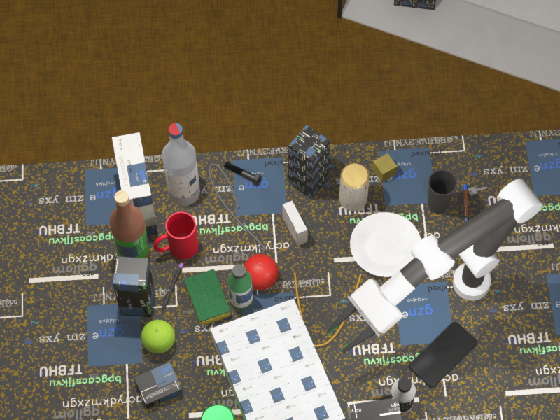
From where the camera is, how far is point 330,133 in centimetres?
471.7

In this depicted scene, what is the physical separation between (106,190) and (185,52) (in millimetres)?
1219

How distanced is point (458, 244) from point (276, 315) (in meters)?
0.466

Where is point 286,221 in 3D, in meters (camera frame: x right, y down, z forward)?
(0.015, 0.027, 3.654)

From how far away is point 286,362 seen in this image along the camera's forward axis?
3.459 metres

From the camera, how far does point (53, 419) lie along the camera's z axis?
3464 millimetres

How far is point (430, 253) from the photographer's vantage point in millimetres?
3295

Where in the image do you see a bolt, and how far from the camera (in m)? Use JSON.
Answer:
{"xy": [243, 173], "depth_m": 3.712}

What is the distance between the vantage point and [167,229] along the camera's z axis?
11.724ft

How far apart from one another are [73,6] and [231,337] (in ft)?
5.873

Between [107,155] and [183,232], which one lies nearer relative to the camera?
[183,232]

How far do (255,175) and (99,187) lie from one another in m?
0.371

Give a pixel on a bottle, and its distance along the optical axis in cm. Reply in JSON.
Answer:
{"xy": [180, 168], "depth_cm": 352.9}

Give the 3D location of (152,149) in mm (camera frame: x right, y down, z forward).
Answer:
(-380, -181, 4697)

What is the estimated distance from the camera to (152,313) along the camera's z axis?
11.728 feet

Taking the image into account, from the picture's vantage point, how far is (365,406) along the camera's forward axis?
3307mm

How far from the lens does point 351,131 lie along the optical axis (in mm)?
4719

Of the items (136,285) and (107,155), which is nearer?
(136,285)
